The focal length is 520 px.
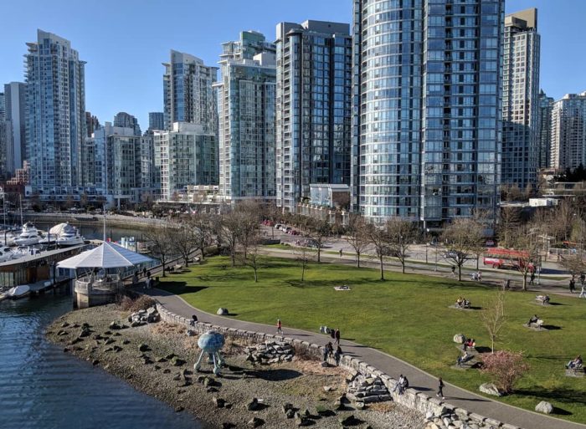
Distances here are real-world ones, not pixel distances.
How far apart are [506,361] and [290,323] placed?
937 inches

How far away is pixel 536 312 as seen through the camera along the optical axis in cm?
5631

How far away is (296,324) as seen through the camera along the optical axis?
53.8 metres

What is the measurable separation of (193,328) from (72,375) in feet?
41.7

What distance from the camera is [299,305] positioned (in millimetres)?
61500

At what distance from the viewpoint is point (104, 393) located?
4488 cm

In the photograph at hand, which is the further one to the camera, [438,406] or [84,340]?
[84,340]

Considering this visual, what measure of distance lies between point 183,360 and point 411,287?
3404 centimetres

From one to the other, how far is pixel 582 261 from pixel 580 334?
81.7 feet

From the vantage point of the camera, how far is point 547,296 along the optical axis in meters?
60.8

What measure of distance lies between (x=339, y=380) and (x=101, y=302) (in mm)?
43964

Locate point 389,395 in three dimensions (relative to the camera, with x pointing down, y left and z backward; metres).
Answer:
(13.61, -7.28, -38.81)

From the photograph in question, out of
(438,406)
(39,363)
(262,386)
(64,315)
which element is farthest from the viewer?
(64,315)

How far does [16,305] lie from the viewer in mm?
76375

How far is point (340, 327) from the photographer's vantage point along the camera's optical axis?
52.7 metres

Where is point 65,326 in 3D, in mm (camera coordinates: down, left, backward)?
(13855, 28071, -63688)

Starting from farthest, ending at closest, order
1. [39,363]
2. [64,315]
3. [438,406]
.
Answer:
[64,315]
[39,363]
[438,406]

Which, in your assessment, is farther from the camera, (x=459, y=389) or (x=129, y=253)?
(x=129, y=253)

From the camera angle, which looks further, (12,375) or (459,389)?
(12,375)

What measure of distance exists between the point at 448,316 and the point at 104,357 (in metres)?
36.2

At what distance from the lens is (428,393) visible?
120ft

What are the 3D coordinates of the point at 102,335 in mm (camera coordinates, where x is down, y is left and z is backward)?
(13859, 21745, -58875)

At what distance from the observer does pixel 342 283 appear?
74312 mm
